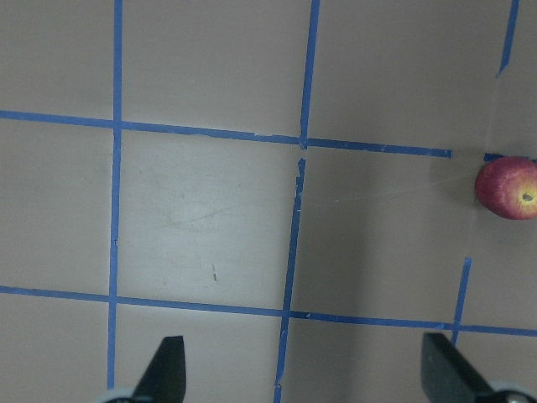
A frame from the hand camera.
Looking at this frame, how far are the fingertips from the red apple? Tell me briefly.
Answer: That's about 40.5 cm.
